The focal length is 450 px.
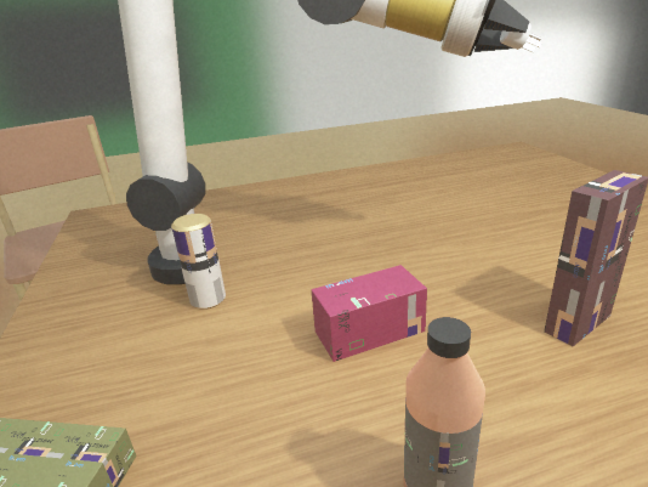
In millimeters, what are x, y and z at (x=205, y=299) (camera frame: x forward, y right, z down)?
(657, -170, 82)

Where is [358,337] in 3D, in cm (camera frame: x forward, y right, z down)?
(54.8, 4.3, 11.4)

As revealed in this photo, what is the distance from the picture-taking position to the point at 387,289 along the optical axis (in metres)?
0.559

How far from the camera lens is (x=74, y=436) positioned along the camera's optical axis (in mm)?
428

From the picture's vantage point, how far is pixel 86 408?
20.21 inches

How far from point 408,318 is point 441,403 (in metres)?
0.249

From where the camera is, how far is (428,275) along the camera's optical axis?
2.328 feet

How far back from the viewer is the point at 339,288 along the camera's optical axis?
0.569 meters

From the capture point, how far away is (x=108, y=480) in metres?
0.409

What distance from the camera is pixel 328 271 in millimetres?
741

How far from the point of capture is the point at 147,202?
678 mm

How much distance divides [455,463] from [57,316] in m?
0.603
